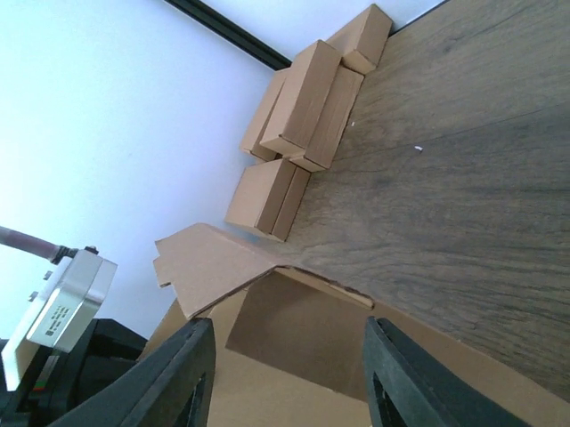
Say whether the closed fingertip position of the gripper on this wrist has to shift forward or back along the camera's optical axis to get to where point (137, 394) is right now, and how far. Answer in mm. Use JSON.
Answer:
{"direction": "back", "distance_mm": 38}

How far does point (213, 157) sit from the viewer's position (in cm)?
76.7

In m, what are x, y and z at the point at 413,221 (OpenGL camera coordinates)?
(0.144, -0.008, -0.383)

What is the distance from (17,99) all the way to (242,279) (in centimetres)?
71.2

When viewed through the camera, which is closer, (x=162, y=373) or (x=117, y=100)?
(x=162, y=373)

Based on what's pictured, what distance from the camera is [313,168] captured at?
61.3 cm

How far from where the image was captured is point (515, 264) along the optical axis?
0.273m

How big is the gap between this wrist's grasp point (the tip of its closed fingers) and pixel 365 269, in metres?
0.341

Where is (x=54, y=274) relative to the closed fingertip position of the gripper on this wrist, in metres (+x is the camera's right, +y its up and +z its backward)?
(-0.123, 0.002, -0.087)

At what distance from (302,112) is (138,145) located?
1.150 ft

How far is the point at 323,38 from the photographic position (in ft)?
2.302

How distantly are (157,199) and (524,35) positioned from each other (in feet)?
2.112

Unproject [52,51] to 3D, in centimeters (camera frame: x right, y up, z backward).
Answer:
(-42.3, 29.9, -63.1)

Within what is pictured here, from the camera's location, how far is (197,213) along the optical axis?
754mm

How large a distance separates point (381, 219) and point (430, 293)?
123mm

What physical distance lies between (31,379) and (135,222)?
0.540 meters

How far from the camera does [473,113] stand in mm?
369

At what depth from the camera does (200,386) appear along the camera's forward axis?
0.269ft

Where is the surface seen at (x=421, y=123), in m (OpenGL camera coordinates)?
(0.174, 0.114, -0.435)

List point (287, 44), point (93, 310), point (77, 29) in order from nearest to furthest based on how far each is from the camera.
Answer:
point (93, 310)
point (77, 29)
point (287, 44)

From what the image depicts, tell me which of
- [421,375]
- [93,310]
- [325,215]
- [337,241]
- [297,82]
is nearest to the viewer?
[421,375]

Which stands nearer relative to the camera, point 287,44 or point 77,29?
point 77,29

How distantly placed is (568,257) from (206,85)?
0.705m

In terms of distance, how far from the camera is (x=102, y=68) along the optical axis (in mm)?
667

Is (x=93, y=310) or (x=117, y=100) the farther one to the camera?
(x=117, y=100)

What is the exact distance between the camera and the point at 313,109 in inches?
22.66

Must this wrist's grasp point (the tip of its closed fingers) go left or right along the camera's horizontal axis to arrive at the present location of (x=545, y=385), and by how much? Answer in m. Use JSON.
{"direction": "right", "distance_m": 0.171}
